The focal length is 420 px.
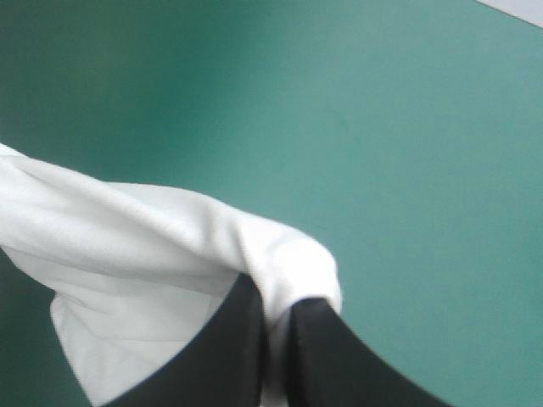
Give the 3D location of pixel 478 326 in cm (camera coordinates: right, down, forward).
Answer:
(20.0, 13.8, 40.8)

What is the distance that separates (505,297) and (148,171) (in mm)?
378

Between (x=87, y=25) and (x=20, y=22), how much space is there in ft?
0.232

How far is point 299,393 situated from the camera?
0.074 m

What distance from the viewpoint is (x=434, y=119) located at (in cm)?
47.9

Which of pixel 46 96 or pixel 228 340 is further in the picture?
pixel 46 96

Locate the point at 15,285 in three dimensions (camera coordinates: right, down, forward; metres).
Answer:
(-0.230, 0.092, 0.381)

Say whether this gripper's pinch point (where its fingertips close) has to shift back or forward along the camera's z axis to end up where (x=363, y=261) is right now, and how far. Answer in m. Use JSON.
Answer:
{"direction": "forward", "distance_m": 0.297}

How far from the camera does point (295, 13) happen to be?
0.509 meters

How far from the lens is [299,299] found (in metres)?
0.096

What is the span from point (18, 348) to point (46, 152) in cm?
18.4

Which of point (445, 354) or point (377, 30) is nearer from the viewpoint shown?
point (445, 354)

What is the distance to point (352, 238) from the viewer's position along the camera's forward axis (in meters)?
0.426

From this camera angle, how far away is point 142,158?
0.432 m

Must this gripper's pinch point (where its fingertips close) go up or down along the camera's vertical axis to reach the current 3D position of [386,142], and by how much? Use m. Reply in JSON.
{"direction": "up", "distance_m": 0.078}

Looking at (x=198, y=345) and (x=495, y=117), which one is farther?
(x=495, y=117)

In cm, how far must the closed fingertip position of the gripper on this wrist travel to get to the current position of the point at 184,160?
33.2

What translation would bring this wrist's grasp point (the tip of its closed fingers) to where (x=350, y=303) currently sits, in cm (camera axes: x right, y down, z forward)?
(7.6, 8.3, 28.3)

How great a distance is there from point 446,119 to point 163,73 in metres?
0.323

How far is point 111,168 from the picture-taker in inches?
16.75

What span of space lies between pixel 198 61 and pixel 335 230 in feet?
0.798

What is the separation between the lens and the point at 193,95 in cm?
46.2

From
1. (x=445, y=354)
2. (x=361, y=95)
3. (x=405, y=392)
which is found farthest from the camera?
(x=361, y=95)

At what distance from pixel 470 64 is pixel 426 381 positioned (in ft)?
1.171

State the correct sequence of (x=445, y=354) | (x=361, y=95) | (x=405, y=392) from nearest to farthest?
(x=405, y=392) → (x=445, y=354) → (x=361, y=95)

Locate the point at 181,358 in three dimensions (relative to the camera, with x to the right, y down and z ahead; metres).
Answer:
(-0.015, 0.030, 0.073)

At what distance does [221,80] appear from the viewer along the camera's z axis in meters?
0.472
